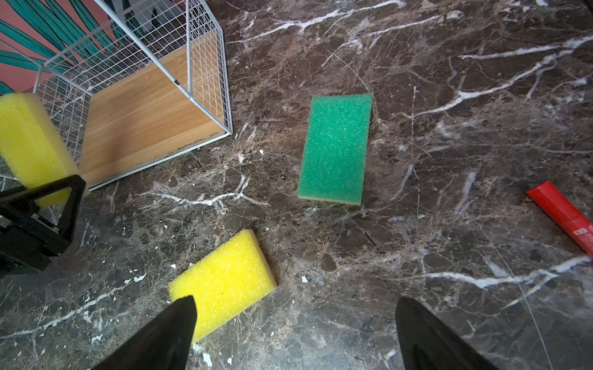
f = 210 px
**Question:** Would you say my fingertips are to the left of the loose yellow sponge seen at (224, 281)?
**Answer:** nope

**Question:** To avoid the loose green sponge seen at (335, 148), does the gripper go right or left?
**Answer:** left

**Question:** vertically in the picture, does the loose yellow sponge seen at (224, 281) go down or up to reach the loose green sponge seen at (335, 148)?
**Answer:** up

